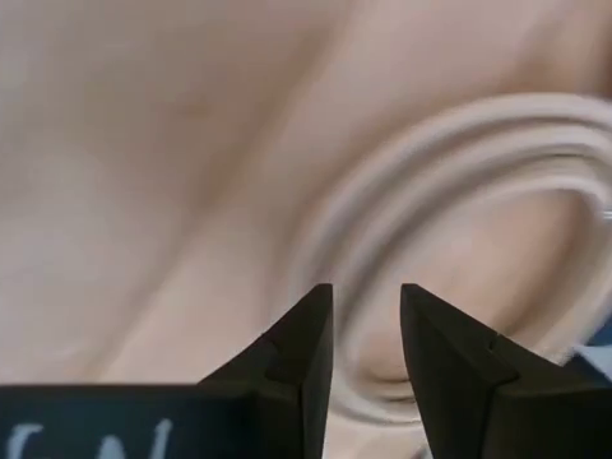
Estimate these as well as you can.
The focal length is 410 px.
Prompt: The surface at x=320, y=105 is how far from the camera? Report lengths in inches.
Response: 4.2 inches

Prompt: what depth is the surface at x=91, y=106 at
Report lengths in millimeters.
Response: 88 millimeters

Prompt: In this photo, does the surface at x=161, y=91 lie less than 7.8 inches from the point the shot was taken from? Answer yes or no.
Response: yes

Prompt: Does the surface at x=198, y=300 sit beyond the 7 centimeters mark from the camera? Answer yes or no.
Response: yes

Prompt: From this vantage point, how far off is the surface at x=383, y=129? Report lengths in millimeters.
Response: 116 millimeters

